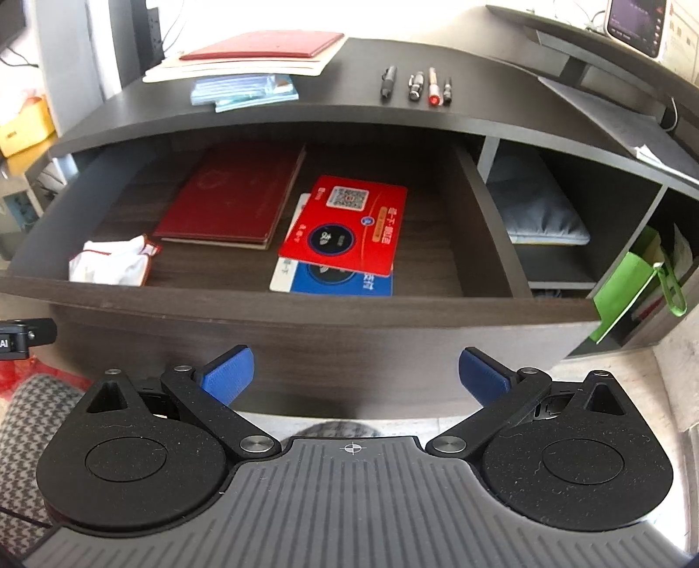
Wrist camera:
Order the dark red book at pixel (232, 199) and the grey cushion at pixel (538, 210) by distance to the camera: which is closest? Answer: Out of the dark red book at pixel (232, 199) and the grey cushion at pixel (538, 210), closest to the camera is the dark red book.
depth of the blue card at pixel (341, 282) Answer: From the lens, the blue card at pixel (341, 282) is about 0.320 m away.
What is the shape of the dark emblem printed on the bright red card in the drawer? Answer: The dark emblem is circular.
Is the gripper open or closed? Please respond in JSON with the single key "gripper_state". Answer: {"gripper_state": "open"}
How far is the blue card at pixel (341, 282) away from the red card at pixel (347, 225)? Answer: The segment joining the blue card at pixel (341, 282) and the red card at pixel (347, 225) has a length of 0.083 m.
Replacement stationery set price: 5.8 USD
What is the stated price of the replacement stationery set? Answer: 5.8 USD
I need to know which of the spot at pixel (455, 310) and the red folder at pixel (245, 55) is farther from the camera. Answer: Comparing the spot at pixel (455, 310) with the red folder at pixel (245, 55), the object at greater depth is the red folder at pixel (245, 55).
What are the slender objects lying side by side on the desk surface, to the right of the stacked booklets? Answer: Pens or markers
